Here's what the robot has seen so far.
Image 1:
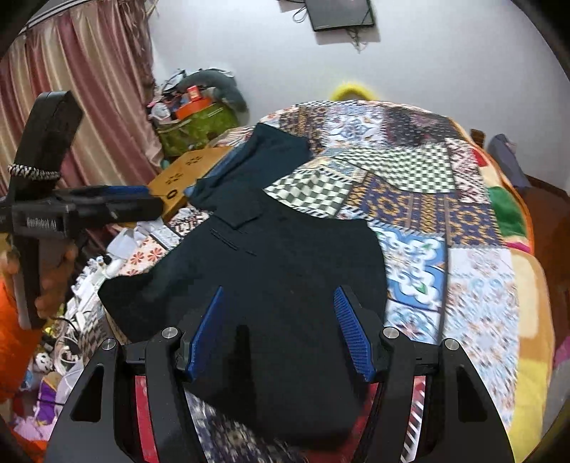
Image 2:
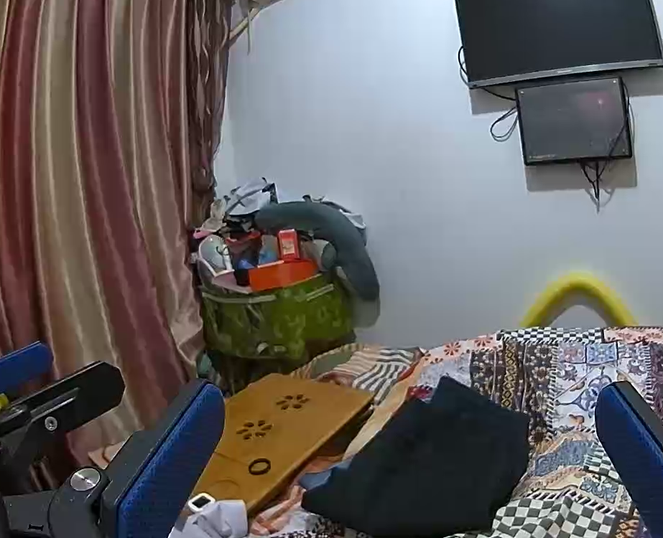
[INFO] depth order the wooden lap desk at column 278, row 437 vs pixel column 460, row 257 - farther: Pixel column 460, row 257
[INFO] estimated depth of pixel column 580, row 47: 118 centimeters
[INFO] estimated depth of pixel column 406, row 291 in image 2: 188 centimeters
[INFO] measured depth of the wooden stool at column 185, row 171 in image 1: 81 centimeters
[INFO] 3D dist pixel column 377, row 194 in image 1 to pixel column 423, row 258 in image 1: 15 centimeters
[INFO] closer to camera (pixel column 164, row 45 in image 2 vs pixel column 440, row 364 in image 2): Pixel column 440, row 364 in image 2
